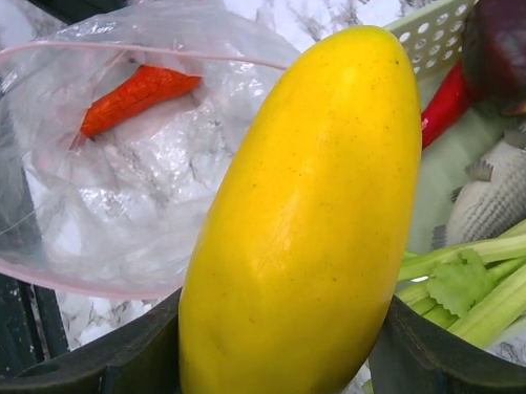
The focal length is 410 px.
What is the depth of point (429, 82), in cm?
34.7
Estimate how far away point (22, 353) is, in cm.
33.9
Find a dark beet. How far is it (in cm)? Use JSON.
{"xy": [522, 35], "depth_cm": 25.0}
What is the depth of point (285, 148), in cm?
9.4
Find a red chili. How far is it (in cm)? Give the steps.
Pixel: (451, 101)
Endpoints: (433, 98), (460, 116)
Apparent span = sqrt((460 - 433)**2 + (116 - 98)**2) = 32 px
Actual span ~ 2.6 cm
Distance from the camera = focal length * actual span / apparent span = 410 * 2.6 / 32 = 33.3 cm
